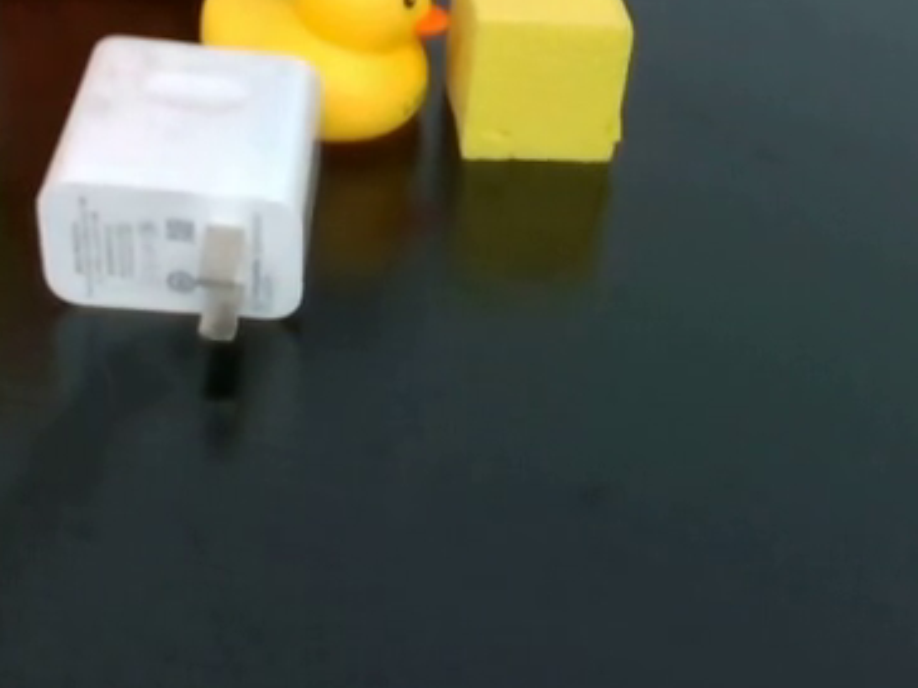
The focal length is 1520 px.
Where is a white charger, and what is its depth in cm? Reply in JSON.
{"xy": [175, 210], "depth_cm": 29.7}
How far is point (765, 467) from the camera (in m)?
0.315
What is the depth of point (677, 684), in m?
0.272
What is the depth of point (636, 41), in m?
0.433
